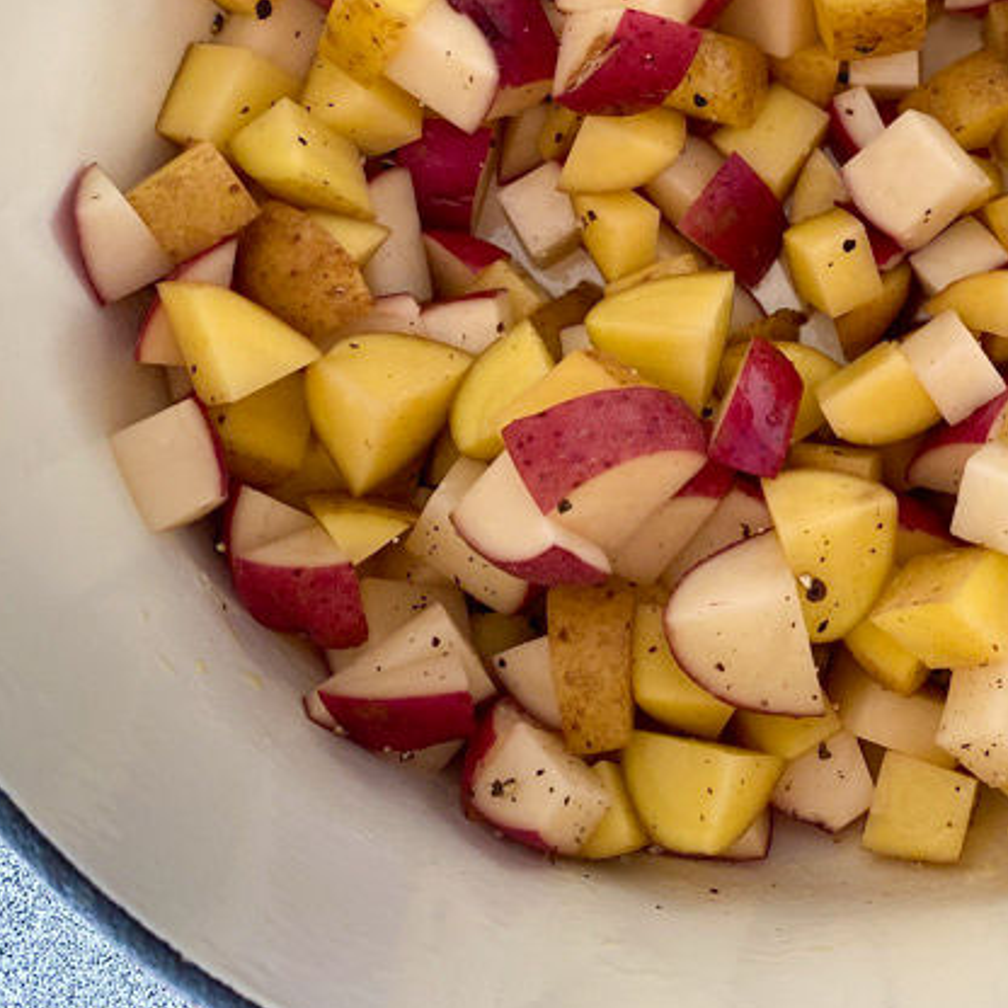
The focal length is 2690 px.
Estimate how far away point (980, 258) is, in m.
0.465
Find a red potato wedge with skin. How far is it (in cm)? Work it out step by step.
Location: (606, 459)
Endpoints: (517, 471), (703, 447)
Apparent size = sqrt((703 - 517)^2 + (471 - 447)^2) = 188 px
Actual size: about 3.0 cm
Depth = focal length * actual size / apparent size = 2690 * 3.0 / 188 = 42.9 cm
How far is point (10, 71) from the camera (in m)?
0.435
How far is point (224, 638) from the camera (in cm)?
43.6
